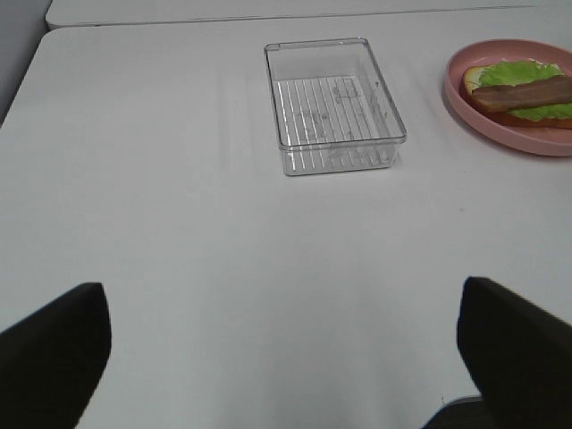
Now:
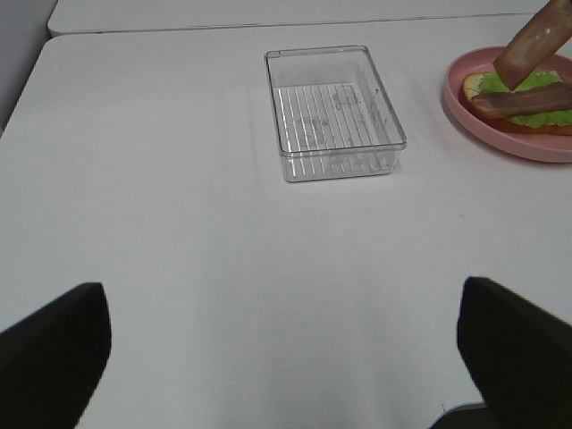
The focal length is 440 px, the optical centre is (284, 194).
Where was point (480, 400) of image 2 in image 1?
[479, 395]
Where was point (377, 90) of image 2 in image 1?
[377, 83]
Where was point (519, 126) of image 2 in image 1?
[519, 119]
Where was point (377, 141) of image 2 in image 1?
[377, 135]
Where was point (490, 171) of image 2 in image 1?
[490, 164]
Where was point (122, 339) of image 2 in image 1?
[122, 332]
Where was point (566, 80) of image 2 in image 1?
[567, 73]
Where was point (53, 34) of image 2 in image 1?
[51, 27]
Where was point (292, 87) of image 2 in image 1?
[292, 80]
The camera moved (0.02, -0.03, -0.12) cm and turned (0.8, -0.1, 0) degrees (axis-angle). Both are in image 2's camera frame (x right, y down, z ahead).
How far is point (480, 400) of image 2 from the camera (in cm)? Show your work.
Match in image 1: (479, 395)
Lens distortion: small
Without the rotation = (479, 395) rotated by (-0.8, 0.1, 0) degrees = (481, 403)
Disparity in y = 403 - 400 = 3 px, too small to triangulate
Depth by eye ≈ 33.9 cm
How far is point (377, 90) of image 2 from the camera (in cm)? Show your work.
Match in image 1: (377, 83)
Lens distortion: small
Without the rotation = (377, 83) rotated by (-0.8, 0.1, 0) degrees = (377, 89)
Disparity in y = 89 - 90 = -1 px, too small to triangulate
Depth by eye ≈ 52.7 cm
